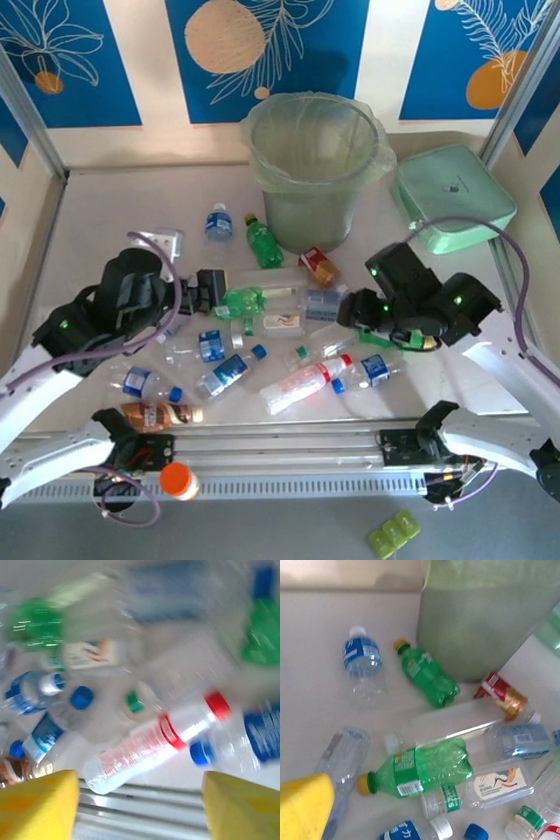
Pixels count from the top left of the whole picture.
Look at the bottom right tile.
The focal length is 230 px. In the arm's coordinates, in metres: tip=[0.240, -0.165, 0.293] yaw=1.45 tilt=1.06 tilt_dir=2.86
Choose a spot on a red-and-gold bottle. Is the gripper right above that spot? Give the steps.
Red-and-gold bottle: pixel (504, 694)
Going straight down, the gripper lands at: (396, 829)
Offset right in the image: about 0.173 m
Offset up in the image: about 0.219 m
Image right, in the arm's axes = (cos(yaw), sin(yaw)) = (cos(1.45), sin(1.45)) = (0.121, 0.993)
Image up, in the arm's axes = (-sin(yaw), cos(yaw)) = (-0.993, 0.121)
Move = offset right * image right + offset up * image up = 0.173 * (0.121, 0.993) + 0.219 * (-0.993, 0.121) = (-0.197, 0.198) m
Target = tip + move = (0.240, -0.165) + (-0.197, 0.198) = (0.043, 0.033) m
Length of the move = sqrt((-0.197)^2 + 0.198^2) = 0.279 m
Lined up (within 0.02 m)? 0.279 >= 0.02, so no
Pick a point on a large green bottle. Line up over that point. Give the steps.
Large green bottle: pixel (422, 773)
Going straight down, the gripper lands at: (396, 829)
Offset right in the image: about 0.026 m
Offset up in the image: about 0.064 m
Image right, in the arm's axes = (cos(yaw), sin(yaw)) = (cos(1.45), sin(1.45)) = (0.121, 0.993)
Image up, in the arm's axes = (-sin(yaw), cos(yaw)) = (-0.993, 0.121)
Move = offset right * image right + offset up * image up = 0.026 * (0.121, 0.993) + 0.064 * (-0.993, 0.121) = (-0.060, 0.034) m
Target = tip + move = (0.240, -0.165) + (-0.060, 0.034) = (0.180, -0.131) m
Length of the move = sqrt((-0.060)^2 + 0.034^2) = 0.069 m
Already lined up (within 0.02 m)? 0.069 >= 0.02, so no
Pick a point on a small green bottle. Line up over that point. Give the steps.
Small green bottle: pixel (431, 676)
Going straight down, the gripper lands at: (396, 829)
Offset right in the image: about 0.036 m
Offset up in the image: about 0.238 m
Image right, in the arm's axes = (cos(yaw), sin(yaw)) = (cos(1.45), sin(1.45)) = (0.121, 0.993)
Image up, in the arm's axes = (-sin(yaw), cos(yaw)) = (-0.993, 0.121)
Move = offset right * image right + offset up * image up = 0.036 * (0.121, 0.993) + 0.238 * (-0.993, 0.121) = (-0.232, 0.065) m
Target = tip + move = (0.240, -0.165) + (-0.232, 0.065) = (0.008, -0.100) m
Length of the move = sqrt((-0.232)^2 + 0.065^2) = 0.241 m
Already lined up (within 0.02 m)? 0.241 >= 0.02, so no
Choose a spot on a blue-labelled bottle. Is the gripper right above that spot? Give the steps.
Blue-labelled bottle: pixel (363, 665)
Going straight down, the gripper lands at: (396, 829)
Offset right in the image: about -0.082 m
Offset up in the image: about 0.244 m
Image right, in the arm's axes = (cos(yaw), sin(yaw)) = (cos(1.45), sin(1.45)) = (0.121, 0.993)
Image up, in the arm's axes = (-sin(yaw), cos(yaw)) = (-0.993, 0.121)
Move = offset right * image right + offset up * image up = -0.082 * (0.121, 0.993) + 0.244 * (-0.993, 0.121) = (-0.252, -0.052) m
Target = tip + move = (0.240, -0.165) + (-0.252, -0.052) = (-0.012, -0.217) m
Length of the move = sqrt((-0.252)^2 + (-0.052)^2) = 0.257 m
Lined up (within 0.02 m)? 0.257 >= 0.02, so no
